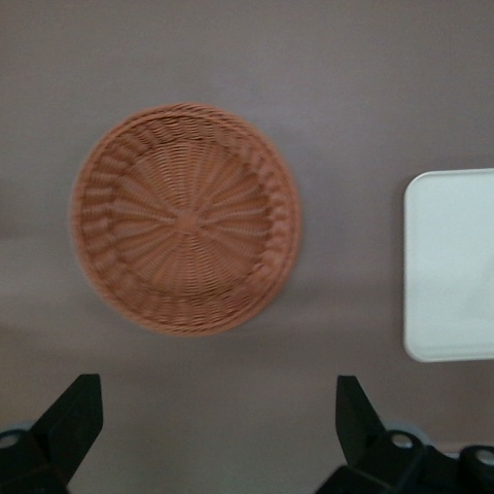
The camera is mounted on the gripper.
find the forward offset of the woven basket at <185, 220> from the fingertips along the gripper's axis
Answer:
39.4cm
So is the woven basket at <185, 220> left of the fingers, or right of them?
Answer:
Left
